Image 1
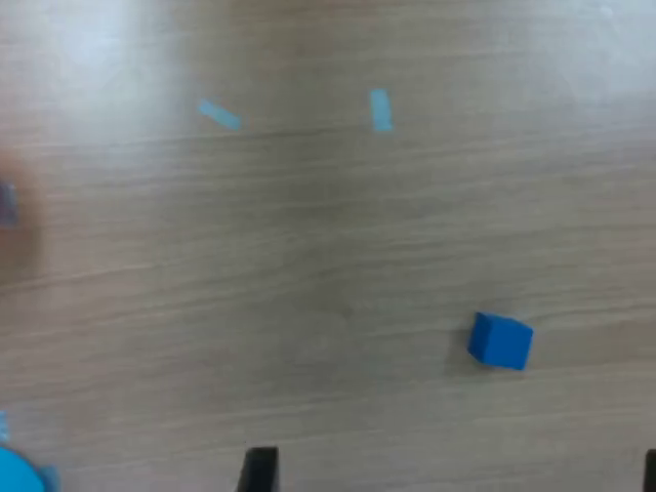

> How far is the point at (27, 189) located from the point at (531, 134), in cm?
28.9 centimeters
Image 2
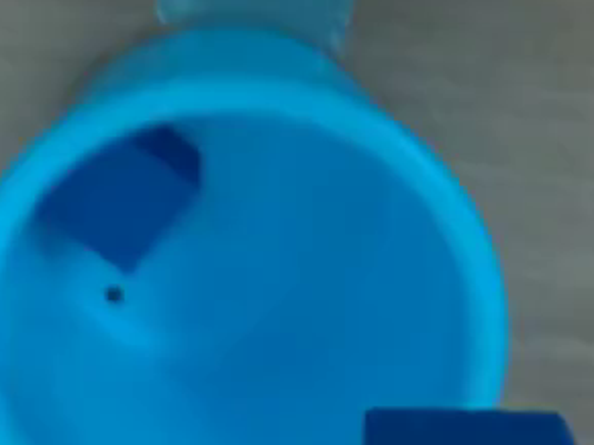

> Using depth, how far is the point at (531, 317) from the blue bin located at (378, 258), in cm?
5.3 centimeters
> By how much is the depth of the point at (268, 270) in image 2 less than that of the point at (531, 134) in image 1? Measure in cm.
7.6 centimeters
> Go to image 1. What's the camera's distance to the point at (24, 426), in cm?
36.6 centimeters
